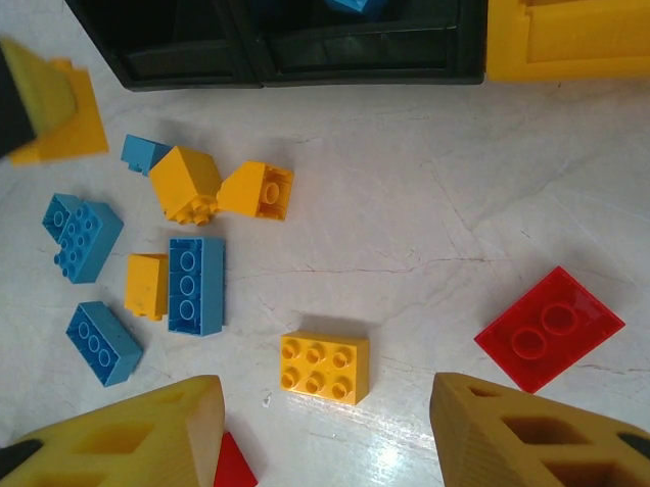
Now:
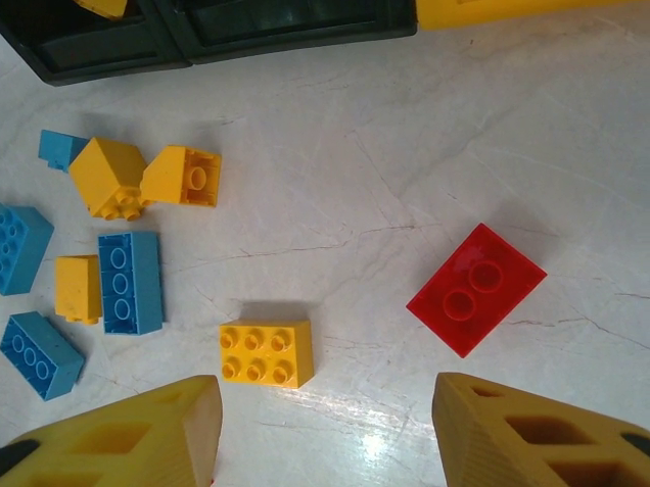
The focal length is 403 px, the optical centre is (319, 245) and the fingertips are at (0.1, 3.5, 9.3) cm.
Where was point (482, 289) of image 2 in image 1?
[554, 331]
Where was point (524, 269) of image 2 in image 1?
[601, 316]
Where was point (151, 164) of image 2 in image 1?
[230, 177]
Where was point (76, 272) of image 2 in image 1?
[147, 270]
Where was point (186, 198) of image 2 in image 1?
[260, 211]
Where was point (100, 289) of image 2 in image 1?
[167, 288]
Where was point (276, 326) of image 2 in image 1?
[338, 342]
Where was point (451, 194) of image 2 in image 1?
[525, 232]
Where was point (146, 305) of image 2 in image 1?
[210, 308]
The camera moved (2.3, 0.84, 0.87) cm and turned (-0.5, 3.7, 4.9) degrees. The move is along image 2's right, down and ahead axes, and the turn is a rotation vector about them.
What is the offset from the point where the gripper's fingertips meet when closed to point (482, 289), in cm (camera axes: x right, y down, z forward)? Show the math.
Match in image 1: (554, 331)
Lens distortion: small
Corrected for the turn = (554, 331) rotated by (0.5, -3.7, -4.9) degrees = (526, 306)
Disparity in x = 526 − 482 = 44 px
Pixels from centre = 526 − 319 = 207 px
Depth = (focal length × move right − pixels from centre × move ahead) ÷ disparity = (403 × 2.3 − 207 × 0.87) ÷ 44 = (926.9 − 180.09) ÷ 44 = 746.81 ÷ 44 = 17.0 cm
Right of the camera = (x − centre x) × depth ÷ focal length = (482 − 319) × 17.0 ÷ 403 = 6.9 cm
Down from the camera = (y − centre y) × depth ÷ focal length = (289 − 245) × 17.0 ÷ 403 = 1.9 cm
From the fingertips = (right, down, depth) − fingertips = (6.9, 1.9, 17.0) − (0.1, 3.5, 9.3) = (6.8, -1.6, 7.7) cm
Would the fingertips close on that exact spot? no
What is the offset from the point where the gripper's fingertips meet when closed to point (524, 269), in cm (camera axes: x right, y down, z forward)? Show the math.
Match in image 1: (601, 316)
Lens distortion: small
Corrected for the turn = (601, 316) rotated by (0.5, -3.7, -4.9) degrees = (568, 287)
Disparity in x = 568 − 524 = 44 px
Pixels from centre = 568 − 319 = 249 px
Depth = (focal length × move right − pixels from centre × move ahead) ÷ disparity = (403 × 2.3 − 249 × 0.87) ÷ 44 = (926.9 − 216.63) ÷ 44 = 710.27 ÷ 44 = 16.1 cm
Right of the camera = (x − centre x) × depth ÷ focal length = (524 − 319) × 16.1 ÷ 403 = 8.2 cm
Down from the camera = (y − centre y) × depth ÷ focal length = (269 − 245) × 16.1 ÷ 403 = 1.0 cm
From the fingertips = (right, down, depth) − fingertips = (8.2, 1.0, 16.1) − (0.1, 3.5, 9.3) = (8.1, -2.5, 6.8) cm
Would the fingertips close on that exact spot? no
